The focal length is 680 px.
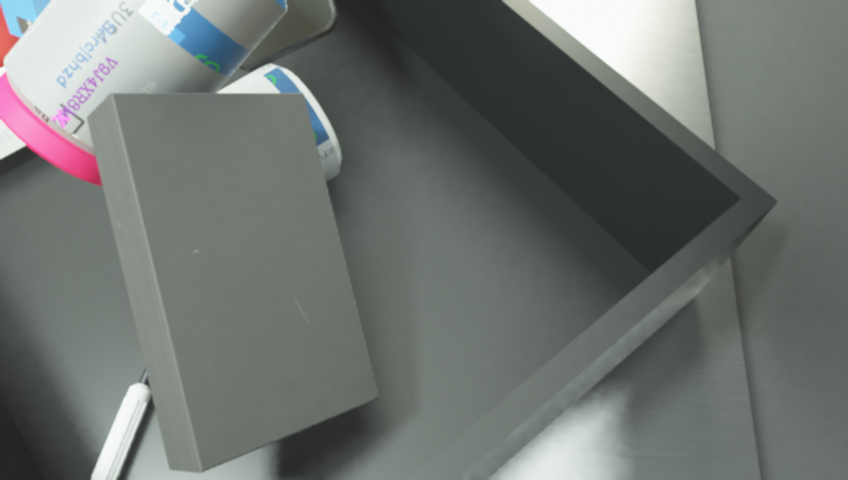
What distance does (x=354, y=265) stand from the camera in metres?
0.464

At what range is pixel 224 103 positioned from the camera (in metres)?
0.345

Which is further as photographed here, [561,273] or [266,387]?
[561,273]

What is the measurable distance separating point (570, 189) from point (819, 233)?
16.3 centimetres

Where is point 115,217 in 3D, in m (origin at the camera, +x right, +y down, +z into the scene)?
(-0.146, -0.011, 0.325)

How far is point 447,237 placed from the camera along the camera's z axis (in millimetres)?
474

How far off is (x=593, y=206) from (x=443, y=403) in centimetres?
17.0

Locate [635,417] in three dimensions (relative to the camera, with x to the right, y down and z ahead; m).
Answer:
(0.130, 0.109, 0.419)

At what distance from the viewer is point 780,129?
1.368 ft

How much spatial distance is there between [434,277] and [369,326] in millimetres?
55

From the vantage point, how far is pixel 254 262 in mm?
339

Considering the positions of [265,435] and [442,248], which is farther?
[442,248]

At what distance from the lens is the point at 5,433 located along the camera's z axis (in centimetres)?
39.0

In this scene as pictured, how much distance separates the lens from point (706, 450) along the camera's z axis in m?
0.410

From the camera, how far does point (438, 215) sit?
1.583ft

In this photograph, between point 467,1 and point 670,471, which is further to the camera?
point 467,1

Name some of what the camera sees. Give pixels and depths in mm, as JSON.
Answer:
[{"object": "box", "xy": [230, 268], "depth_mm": 329}]

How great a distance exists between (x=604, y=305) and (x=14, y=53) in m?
0.366
